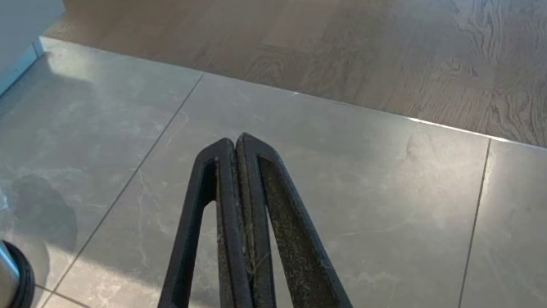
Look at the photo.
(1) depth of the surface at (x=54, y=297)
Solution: About 77.1 centimetres from the camera.
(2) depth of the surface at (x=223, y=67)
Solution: About 114.4 centimetres from the camera.
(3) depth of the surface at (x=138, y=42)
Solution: About 120.3 centimetres from the camera.
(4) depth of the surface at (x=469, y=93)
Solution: About 108.7 centimetres from the camera.
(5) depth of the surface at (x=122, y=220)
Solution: About 87.0 centimetres from the camera.
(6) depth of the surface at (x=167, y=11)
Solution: About 128.8 centimetres from the camera.
